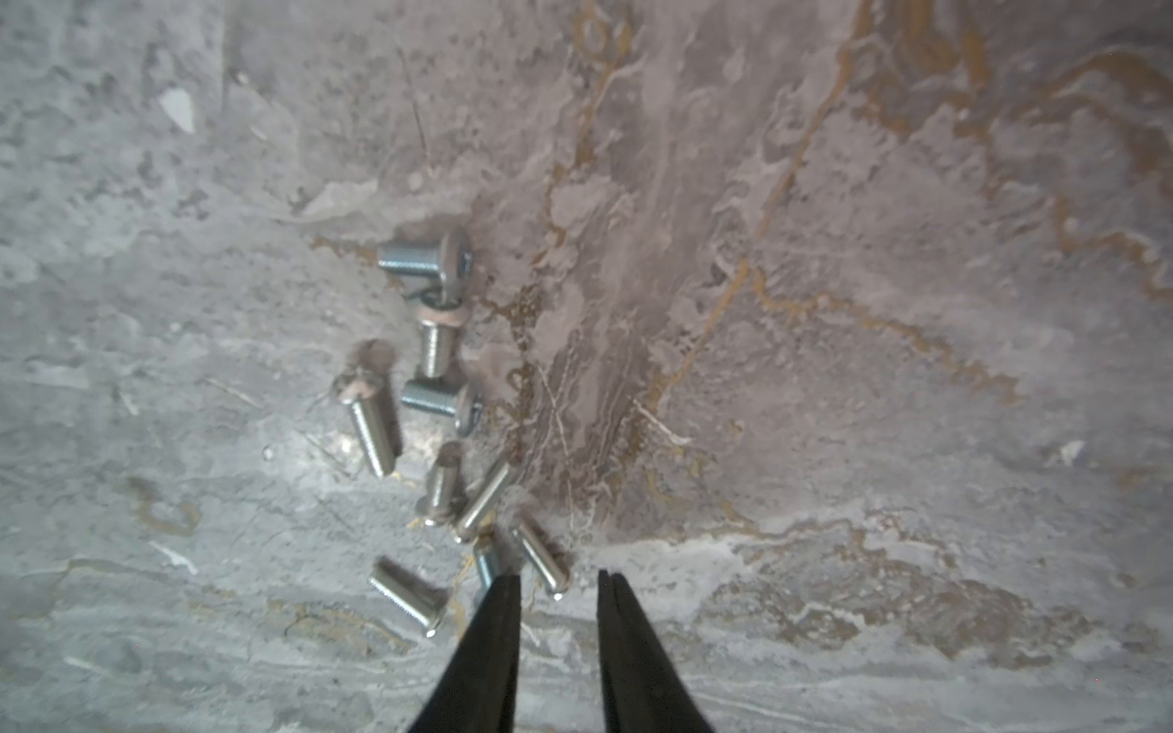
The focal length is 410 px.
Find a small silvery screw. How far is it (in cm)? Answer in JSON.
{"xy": [556, 578], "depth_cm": 11.0}
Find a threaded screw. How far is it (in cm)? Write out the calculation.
Location: (425, 395)
Edges: (413, 379), (480, 415)
Size in pixels = √((480 − 413)² + (415 − 379)²) = 76 px
Actual size ≈ 1.6 cm
Distance = focal length × actual size / size in pixels = 410 × 1.6 / 76 = 8.6 cm
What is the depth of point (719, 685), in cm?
13.0
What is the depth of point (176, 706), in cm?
12.6
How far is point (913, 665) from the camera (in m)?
0.13
